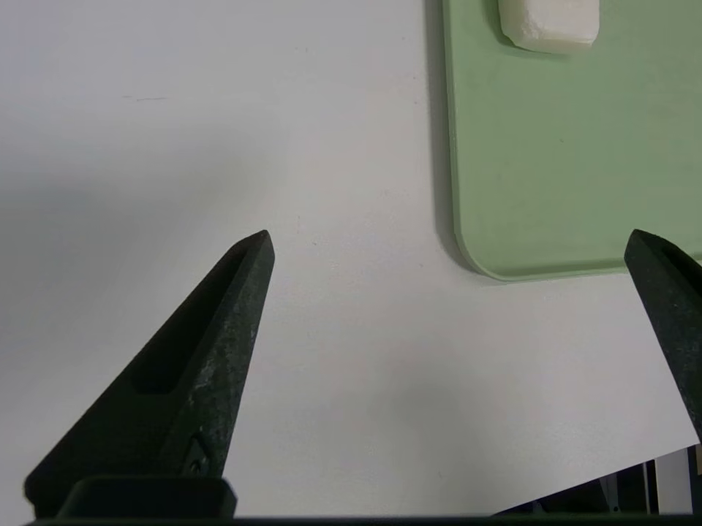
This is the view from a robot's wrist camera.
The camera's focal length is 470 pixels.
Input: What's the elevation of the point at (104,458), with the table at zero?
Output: 6.5 in
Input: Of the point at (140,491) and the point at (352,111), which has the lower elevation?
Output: the point at (352,111)
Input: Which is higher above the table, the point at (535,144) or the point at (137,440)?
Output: the point at (137,440)
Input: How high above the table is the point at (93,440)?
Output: 6.4 in
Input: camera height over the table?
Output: 9.4 in
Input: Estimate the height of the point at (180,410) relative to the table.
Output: 6.3 in
